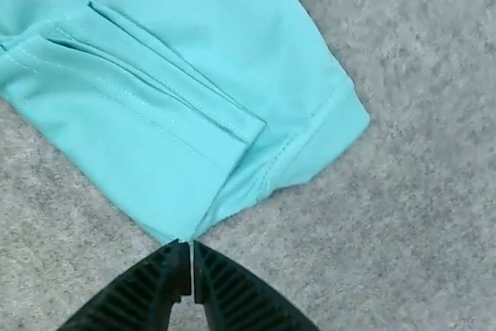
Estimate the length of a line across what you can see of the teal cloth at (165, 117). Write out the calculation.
True size ≈ 18.3 cm
Opposite edges: (24, 117), (368, 117)
Size in the image = 368 - 24 = 344 px
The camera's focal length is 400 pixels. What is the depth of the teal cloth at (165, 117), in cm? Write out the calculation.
Depth = focal length × true size / size in the image = 400 × 18.3 / 344 = 21.3 cm
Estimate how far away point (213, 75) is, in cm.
20.6
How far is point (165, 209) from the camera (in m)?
0.23
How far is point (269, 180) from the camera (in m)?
0.22
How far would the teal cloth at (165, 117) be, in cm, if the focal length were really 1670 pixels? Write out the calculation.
Depth = focal length × true size / size in the image = 1670 × 18.3 / 344 = 88.8 cm
